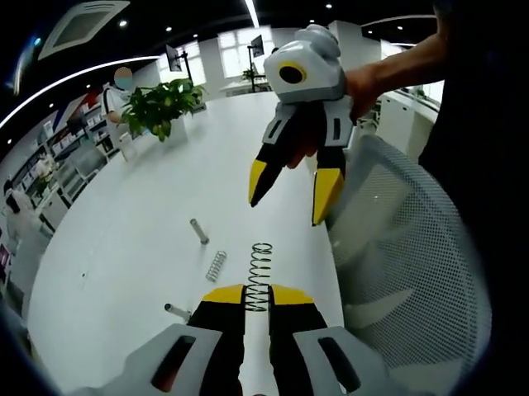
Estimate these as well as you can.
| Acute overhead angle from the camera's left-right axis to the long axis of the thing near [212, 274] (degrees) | 71 |
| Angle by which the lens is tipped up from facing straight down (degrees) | 48 |
